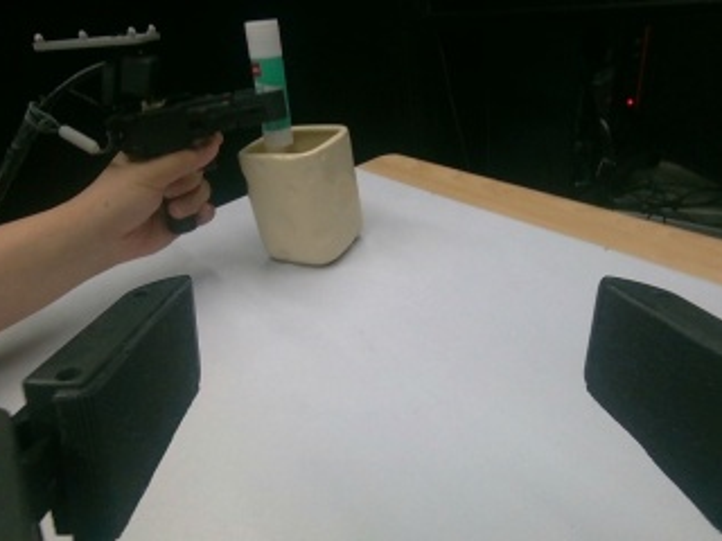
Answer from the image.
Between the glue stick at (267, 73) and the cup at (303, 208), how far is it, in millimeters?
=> ~111 mm
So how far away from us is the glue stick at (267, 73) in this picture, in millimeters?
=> ~382 mm
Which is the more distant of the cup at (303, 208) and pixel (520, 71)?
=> pixel (520, 71)
